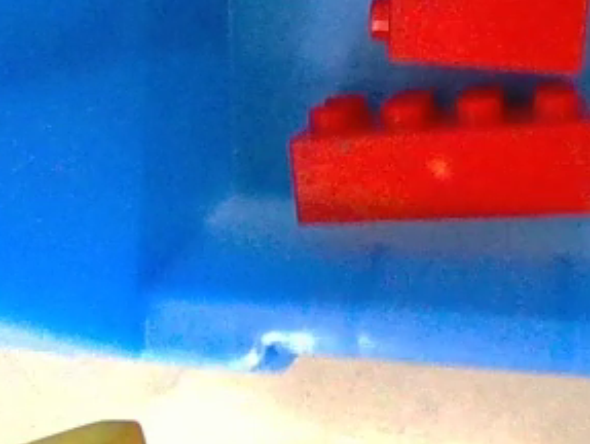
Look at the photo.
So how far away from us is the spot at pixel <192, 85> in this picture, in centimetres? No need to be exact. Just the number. 18
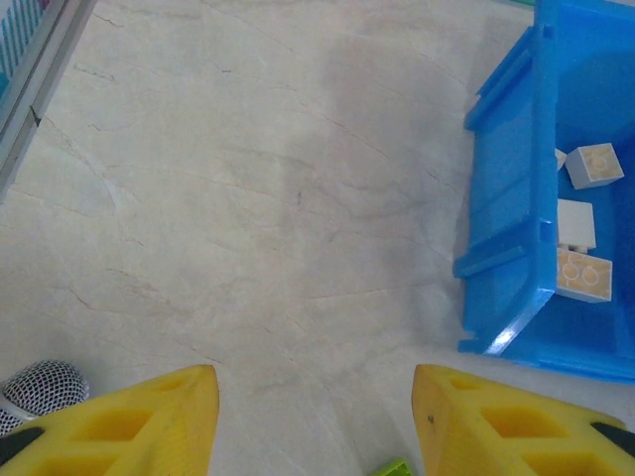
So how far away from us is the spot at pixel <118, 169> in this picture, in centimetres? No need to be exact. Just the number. 31
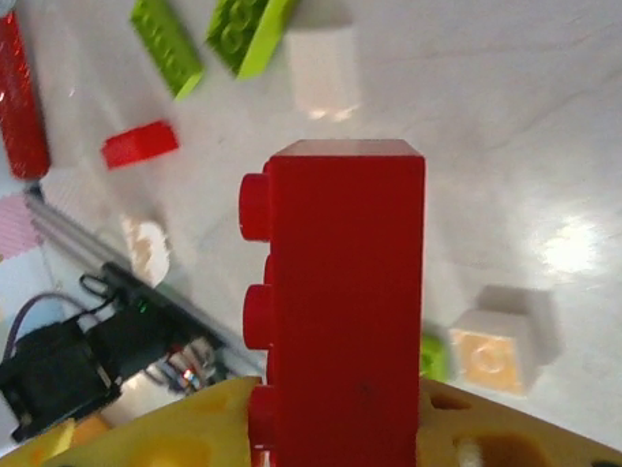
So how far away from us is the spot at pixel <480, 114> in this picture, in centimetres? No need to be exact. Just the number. 22
